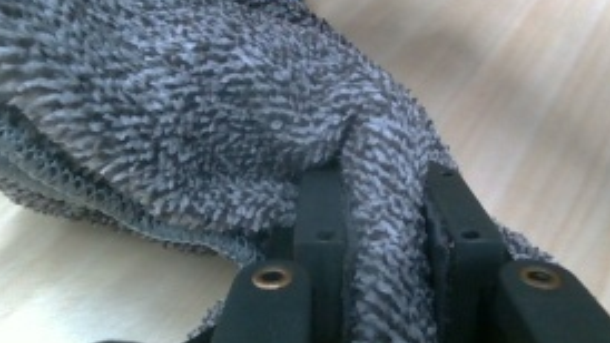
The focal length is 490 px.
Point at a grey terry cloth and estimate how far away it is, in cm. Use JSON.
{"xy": [141, 96], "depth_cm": 7.8}
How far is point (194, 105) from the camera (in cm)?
8.3
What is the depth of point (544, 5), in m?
0.215
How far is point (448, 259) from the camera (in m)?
0.074
